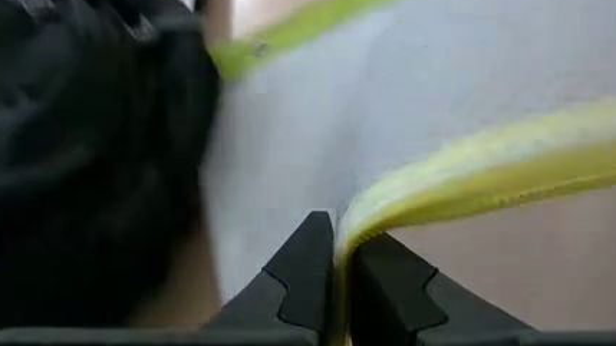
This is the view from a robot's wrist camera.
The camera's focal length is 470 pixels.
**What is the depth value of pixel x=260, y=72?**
27.2 cm

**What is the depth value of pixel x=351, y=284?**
8.8 cm

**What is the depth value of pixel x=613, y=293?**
17.2 cm

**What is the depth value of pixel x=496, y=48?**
23.4 cm

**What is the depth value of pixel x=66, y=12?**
24.0 cm

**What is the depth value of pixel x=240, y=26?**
29.4 cm

